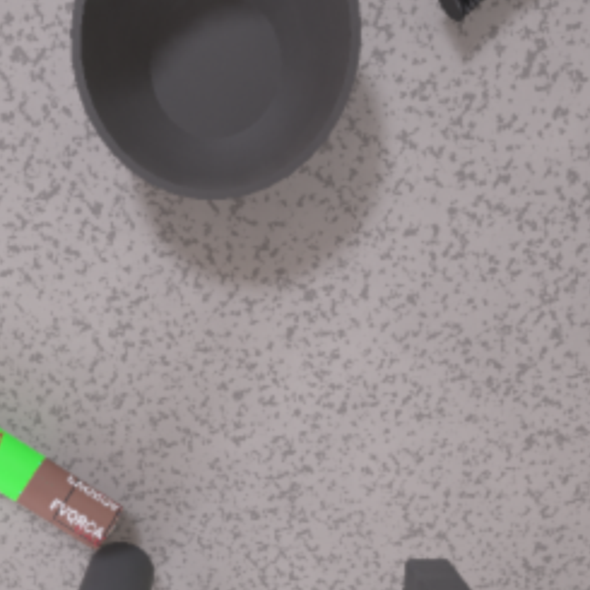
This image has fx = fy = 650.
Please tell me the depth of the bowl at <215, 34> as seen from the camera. 0.236 m
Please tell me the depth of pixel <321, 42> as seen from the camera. 0.228 m
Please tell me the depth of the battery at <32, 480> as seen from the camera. 0.228 m
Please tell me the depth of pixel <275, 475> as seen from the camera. 0.258 m
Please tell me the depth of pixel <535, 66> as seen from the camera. 0.253 m
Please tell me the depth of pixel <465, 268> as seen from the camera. 0.257 m
